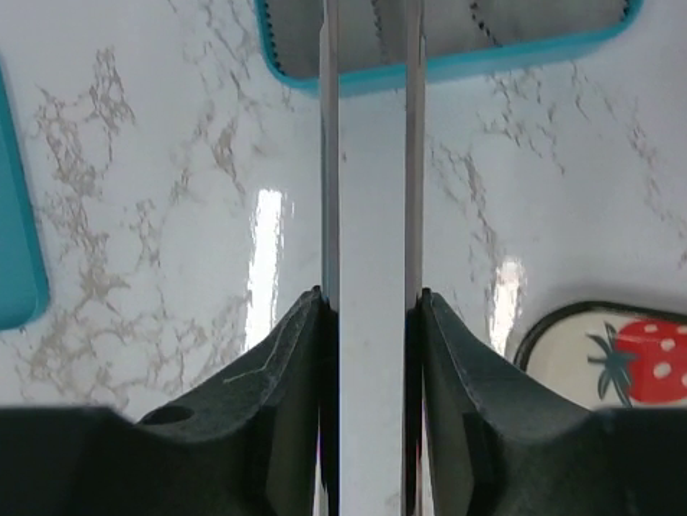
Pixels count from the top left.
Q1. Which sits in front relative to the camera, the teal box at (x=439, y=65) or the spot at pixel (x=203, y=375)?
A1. The teal box at (x=439, y=65)

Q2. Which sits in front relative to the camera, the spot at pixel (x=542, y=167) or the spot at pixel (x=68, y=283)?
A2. The spot at pixel (x=542, y=167)

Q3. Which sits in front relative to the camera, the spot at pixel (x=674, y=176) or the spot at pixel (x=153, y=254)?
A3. The spot at pixel (x=674, y=176)

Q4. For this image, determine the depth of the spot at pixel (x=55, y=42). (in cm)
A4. Approximately 35.1 cm

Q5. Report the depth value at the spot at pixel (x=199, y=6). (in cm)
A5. Approximately 33.2 cm

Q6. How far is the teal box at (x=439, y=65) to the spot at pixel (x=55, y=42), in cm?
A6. Approximately 24.4 cm

